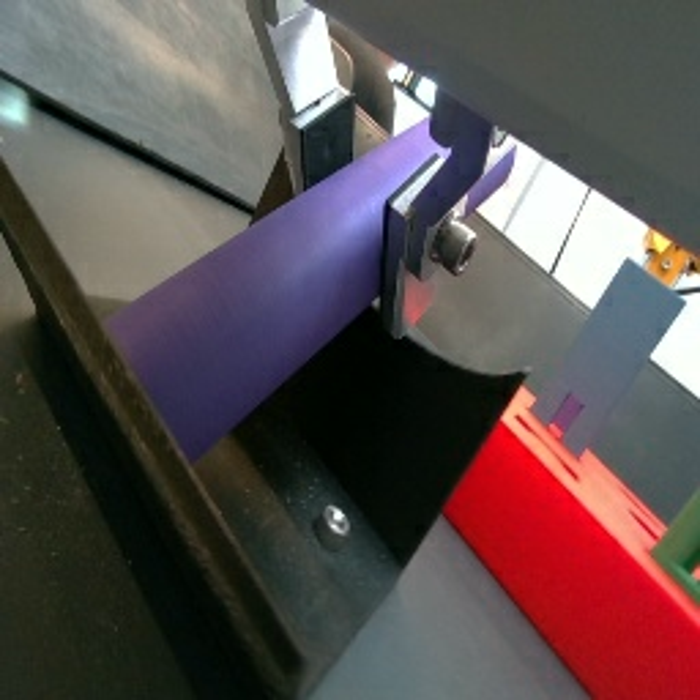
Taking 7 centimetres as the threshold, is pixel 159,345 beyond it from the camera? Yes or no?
Yes
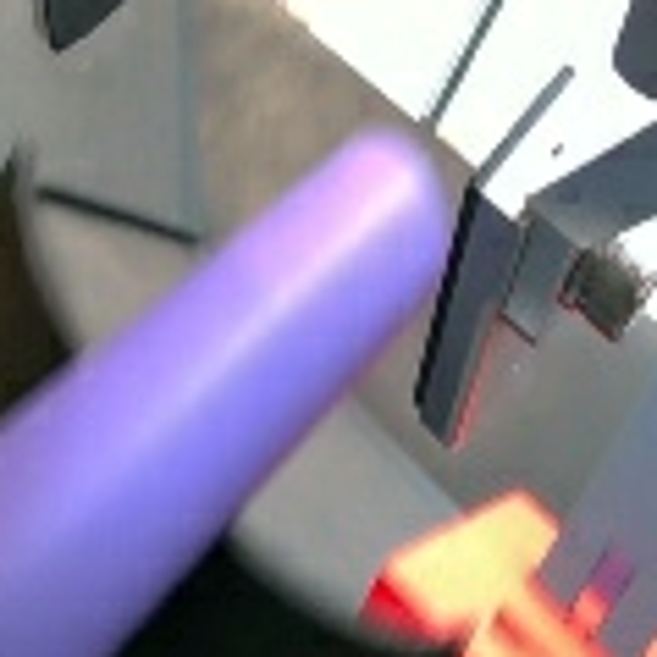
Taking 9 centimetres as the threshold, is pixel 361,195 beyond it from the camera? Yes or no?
Yes
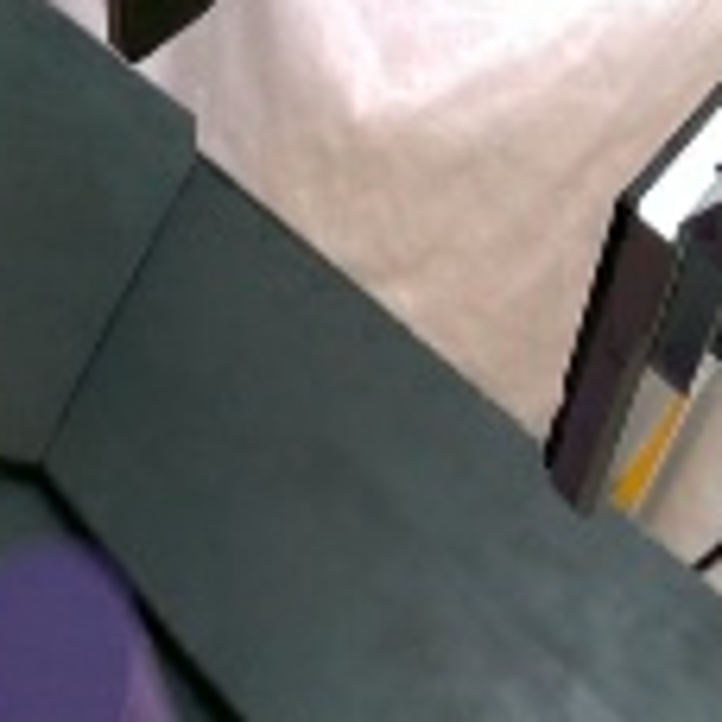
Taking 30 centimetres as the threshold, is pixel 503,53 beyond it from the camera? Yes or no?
Yes
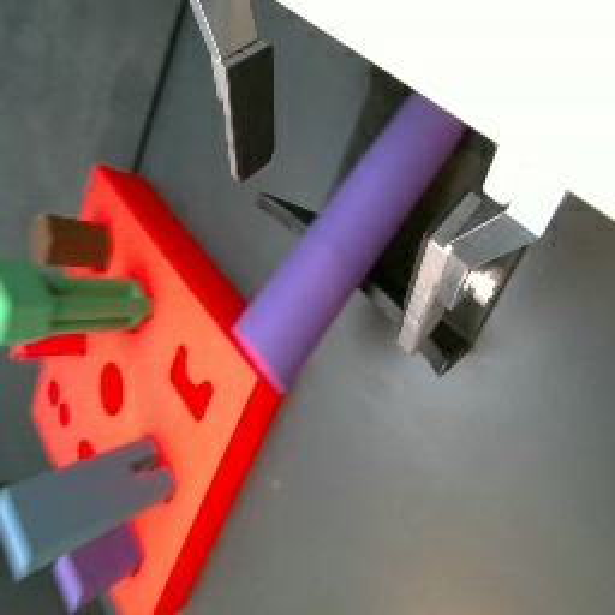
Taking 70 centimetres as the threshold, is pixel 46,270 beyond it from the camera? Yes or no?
No
